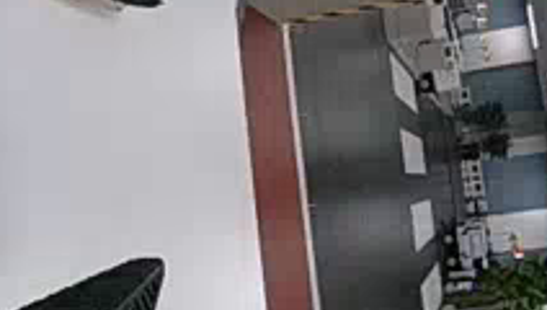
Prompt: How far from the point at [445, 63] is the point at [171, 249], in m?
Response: 8.903 meters

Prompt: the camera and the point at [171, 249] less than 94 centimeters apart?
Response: Yes

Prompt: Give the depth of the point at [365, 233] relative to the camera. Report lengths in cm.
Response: 437.5 centimeters

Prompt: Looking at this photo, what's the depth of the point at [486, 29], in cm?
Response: 973.9 centimeters

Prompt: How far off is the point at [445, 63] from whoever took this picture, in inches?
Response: 342.7 inches

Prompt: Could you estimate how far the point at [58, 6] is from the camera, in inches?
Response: 13.4 inches

